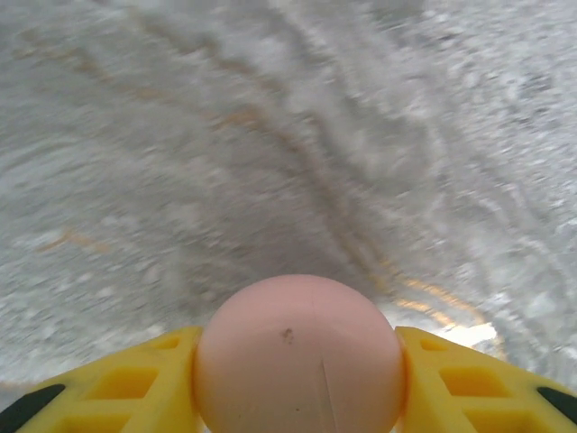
**Question:** Estimate the distance from the camera to point 254,90. I need it in mm. Just the number.
**Answer:** 103

**Question:** which is deeper point 287,391 or point 462,79
**Answer:** point 462,79

**Question:** Tell me the distance between the camera and the charging case seen at 299,356. I need it in mm. Just the number.
**Answer:** 68

**Question:** Camera distance of point 349,53? I need it in mm. Just the number.
**Answer:** 102

**Question:** What's the z-distance of point 14,176 from the camera? I need it in mm. Just the number.
**Answer:** 105

**Question:** what depth is point 342,341 at
I need it in mm. Just the number.
**Answer:** 69

